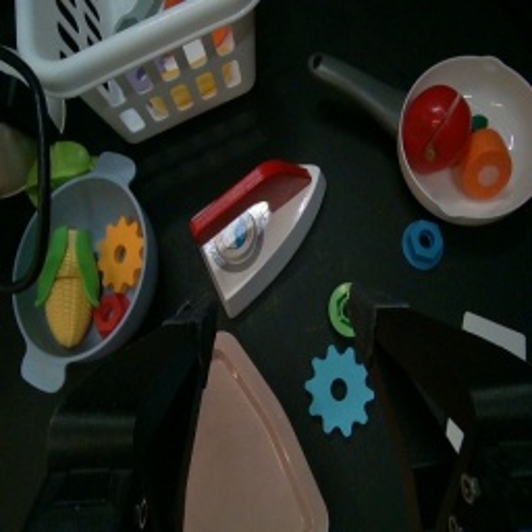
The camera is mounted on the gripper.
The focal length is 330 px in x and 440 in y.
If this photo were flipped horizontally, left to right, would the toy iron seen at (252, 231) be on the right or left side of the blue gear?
Right
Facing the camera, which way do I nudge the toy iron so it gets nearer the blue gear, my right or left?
Left
